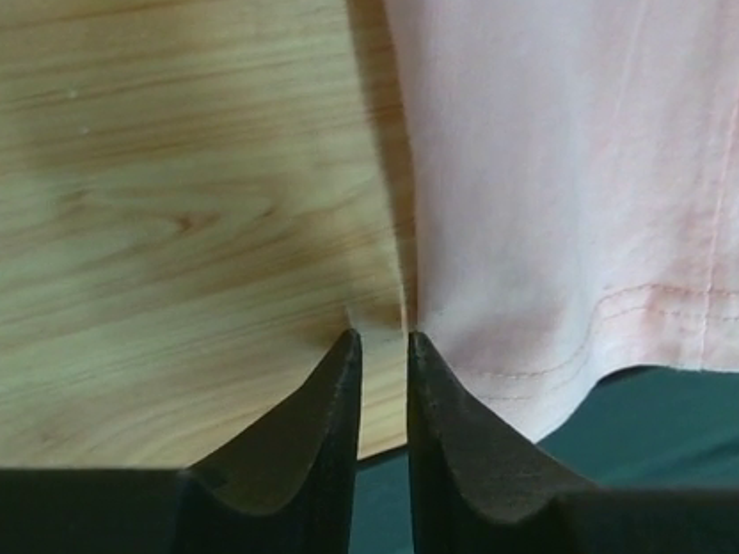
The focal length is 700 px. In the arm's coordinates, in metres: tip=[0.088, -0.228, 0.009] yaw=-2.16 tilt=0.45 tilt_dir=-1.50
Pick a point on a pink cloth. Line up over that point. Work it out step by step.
Pink cloth: pixel (668, 32)
Going straight down, the gripper lands at: (374, 341)
Gap right in the picture ≈ 0.061 m
Gap up in the picture ≈ 0.062 m
Picture right, in the arm's axes = (cos(yaw), sin(yaw)) = (cos(-2.16), sin(-2.16)) = (-0.556, -0.831)
Picture up, in the arm's axes = (-sin(yaw), cos(yaw)) = (0.831, -0.556)
Move = gap right * picture right + gap up * picture up = 0.061 * (-0.556, -0.831) + 0.062 * (0.831, -0.556) = (0.018, -0.085) m
Goal = tip + move = (0.088, -0.228) + (0.018, -0.085) = (0.106, -0.313) m
Distance to move = sqrt(0.018^2 + (-0.085)^2) = 0.087 m
Lined up to begin with (within 0.02 m)? 0.087 >= 0.02, so no
